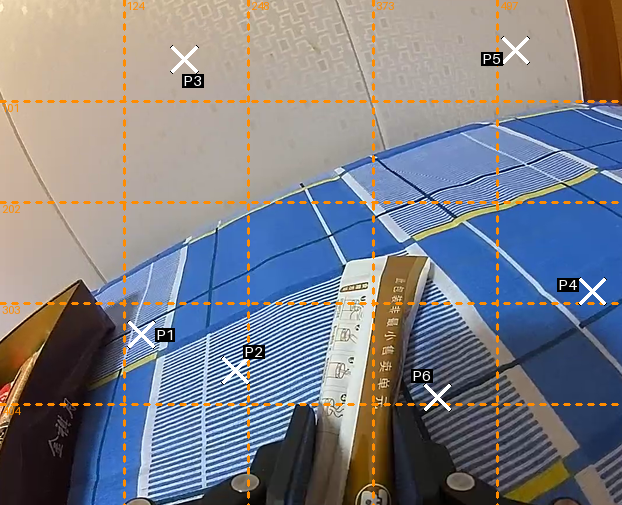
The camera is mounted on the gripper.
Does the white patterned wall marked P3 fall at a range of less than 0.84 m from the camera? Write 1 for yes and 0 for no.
1
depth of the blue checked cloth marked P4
about 0.128 m
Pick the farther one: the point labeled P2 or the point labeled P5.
the point labeled P5
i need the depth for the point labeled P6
about 0.121 m
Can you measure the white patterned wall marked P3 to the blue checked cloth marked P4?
about 0.411 m
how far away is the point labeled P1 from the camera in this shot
about 0.253 m
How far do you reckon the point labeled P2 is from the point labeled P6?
about 0.105 m
